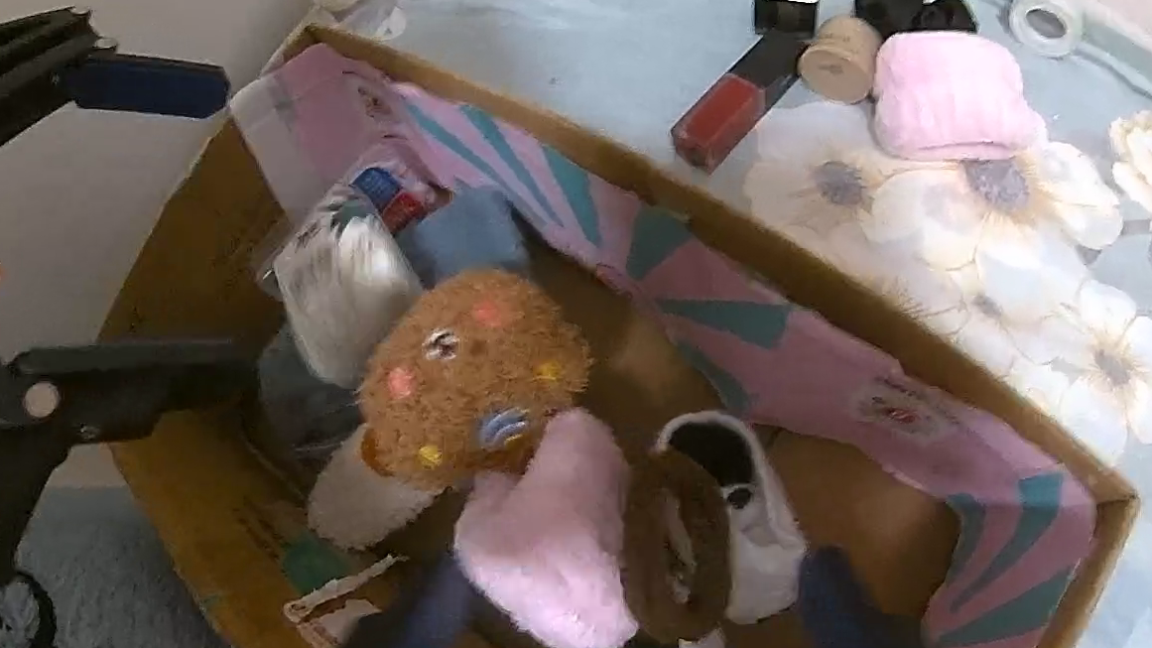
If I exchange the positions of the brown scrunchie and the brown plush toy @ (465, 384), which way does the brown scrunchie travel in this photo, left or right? Left
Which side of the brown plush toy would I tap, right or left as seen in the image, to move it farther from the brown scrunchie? Right
